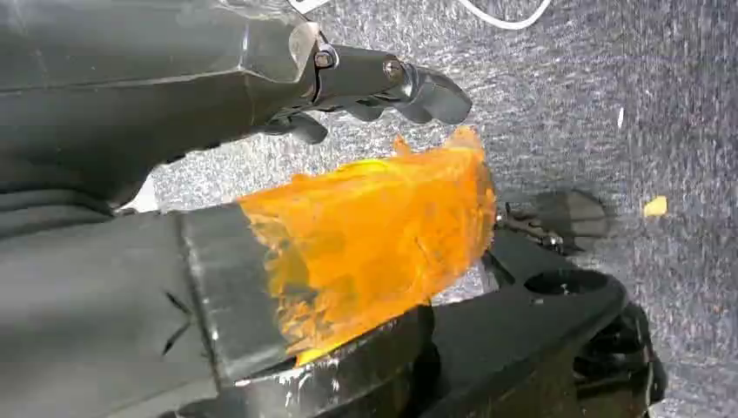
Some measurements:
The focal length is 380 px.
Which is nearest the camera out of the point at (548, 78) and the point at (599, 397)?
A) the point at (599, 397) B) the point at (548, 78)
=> A)
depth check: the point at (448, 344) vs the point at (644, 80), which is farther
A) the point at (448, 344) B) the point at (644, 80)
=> B)
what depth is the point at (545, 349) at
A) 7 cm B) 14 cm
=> B)
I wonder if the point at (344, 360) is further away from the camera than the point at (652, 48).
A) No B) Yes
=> A)
